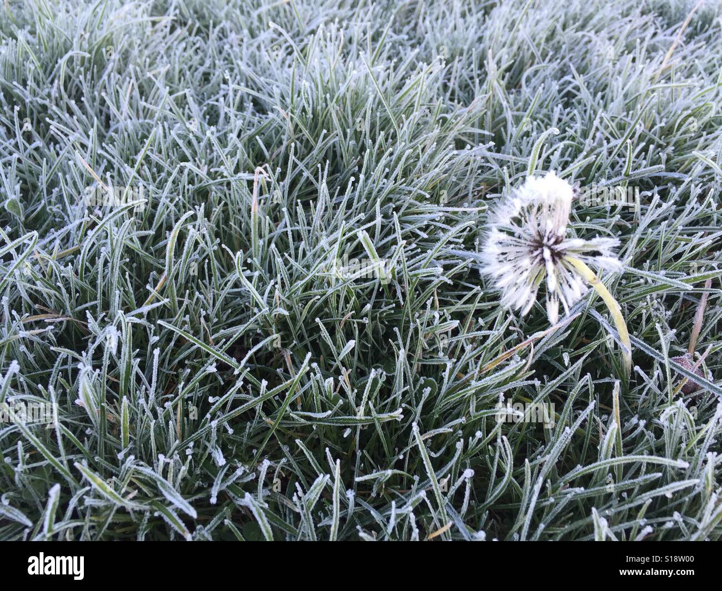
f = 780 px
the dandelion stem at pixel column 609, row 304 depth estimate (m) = 0.22
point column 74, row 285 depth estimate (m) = 0.27
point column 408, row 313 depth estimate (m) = 0.27
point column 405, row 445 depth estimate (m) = 0.26
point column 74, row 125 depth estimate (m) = 0.33
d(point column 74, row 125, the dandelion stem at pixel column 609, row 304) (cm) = 24
